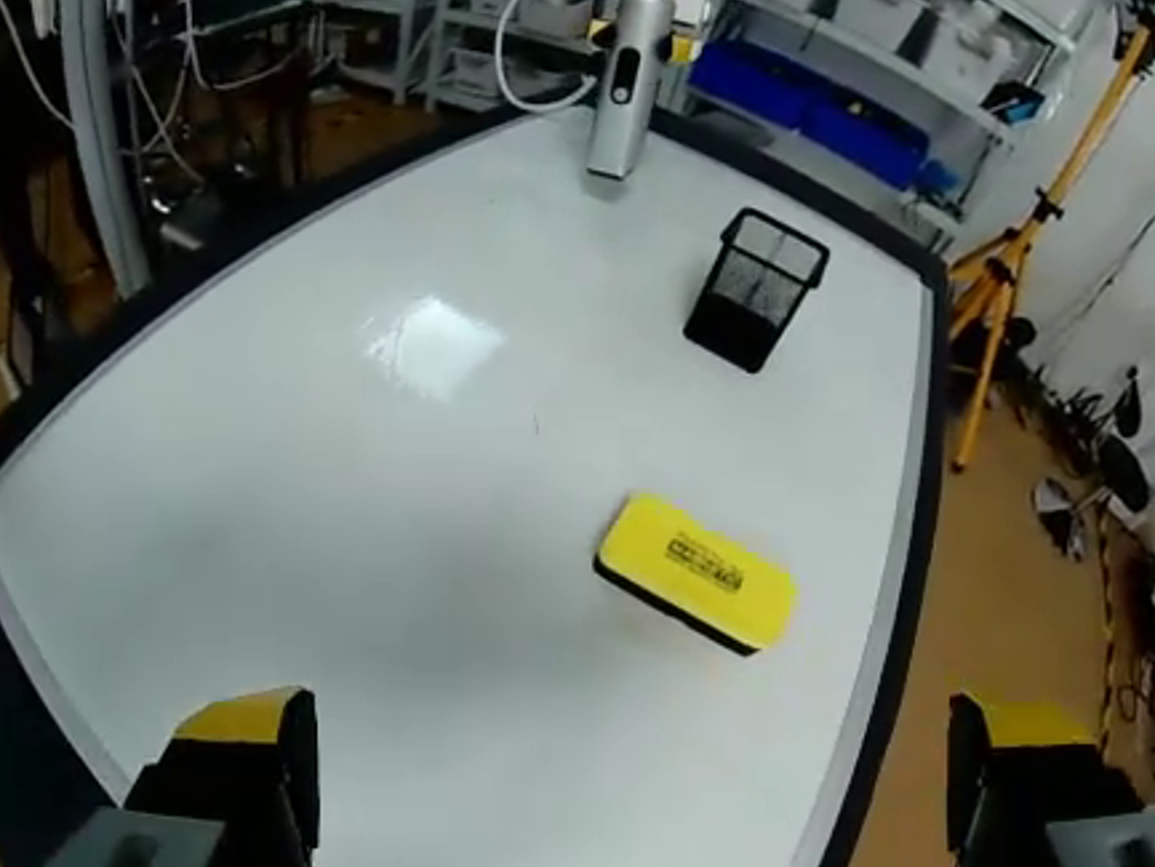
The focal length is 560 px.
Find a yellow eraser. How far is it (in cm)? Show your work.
Location: (692, 572)
Edges: (611, 525), (782, 625)
Size in the image = sqrt((782 - 611)^2 + (625 - 525)^2) = 198 px
Actual size: about 11.0 cm
Distance from the camera = focal length * actual size / size in the image = 560 * 11.0 / 198 = 31.1 cm
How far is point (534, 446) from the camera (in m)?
0.35
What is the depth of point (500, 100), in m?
2.08
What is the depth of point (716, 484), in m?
0.37
